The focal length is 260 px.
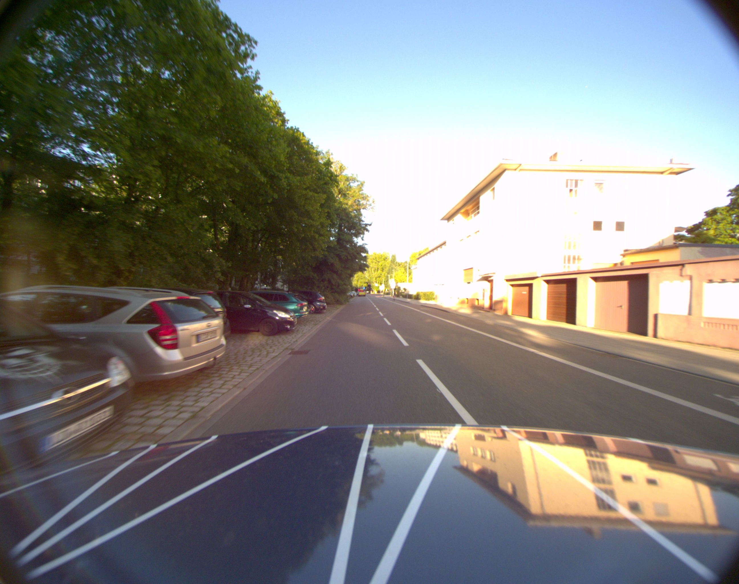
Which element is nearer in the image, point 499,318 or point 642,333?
point 642,333

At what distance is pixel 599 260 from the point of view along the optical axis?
18369 millimetres

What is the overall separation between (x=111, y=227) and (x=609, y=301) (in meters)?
16.7

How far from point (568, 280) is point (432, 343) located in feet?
30.0

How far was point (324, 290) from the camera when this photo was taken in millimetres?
25298

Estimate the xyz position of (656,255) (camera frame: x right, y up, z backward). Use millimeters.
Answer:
(17924, 2436, -16291)

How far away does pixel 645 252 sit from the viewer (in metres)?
18.4

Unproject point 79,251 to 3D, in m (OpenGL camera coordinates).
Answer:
(-6.28, 0.92, -5.59)

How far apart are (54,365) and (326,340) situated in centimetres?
681

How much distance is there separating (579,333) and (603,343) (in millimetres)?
2455

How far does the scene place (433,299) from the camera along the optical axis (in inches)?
1582

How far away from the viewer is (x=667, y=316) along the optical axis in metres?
8.55

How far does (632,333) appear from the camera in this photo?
9952 millimetres

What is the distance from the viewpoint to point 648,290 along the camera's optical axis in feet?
31.0

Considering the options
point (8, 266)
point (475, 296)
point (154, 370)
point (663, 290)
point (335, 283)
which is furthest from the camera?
point (335, 283)

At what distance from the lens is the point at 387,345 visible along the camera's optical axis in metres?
8.20

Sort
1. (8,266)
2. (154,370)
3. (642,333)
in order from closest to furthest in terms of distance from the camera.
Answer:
(154,370), (8,266), (642,333)

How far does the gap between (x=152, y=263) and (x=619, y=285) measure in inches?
651

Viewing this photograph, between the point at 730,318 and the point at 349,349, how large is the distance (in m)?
10.5

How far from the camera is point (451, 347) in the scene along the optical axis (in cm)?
795

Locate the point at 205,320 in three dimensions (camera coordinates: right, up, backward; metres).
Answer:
(-2.92, -0.46, -4.57)

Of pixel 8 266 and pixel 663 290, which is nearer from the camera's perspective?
pixel 8 266

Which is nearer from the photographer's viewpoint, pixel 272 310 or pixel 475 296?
pixel 272 310
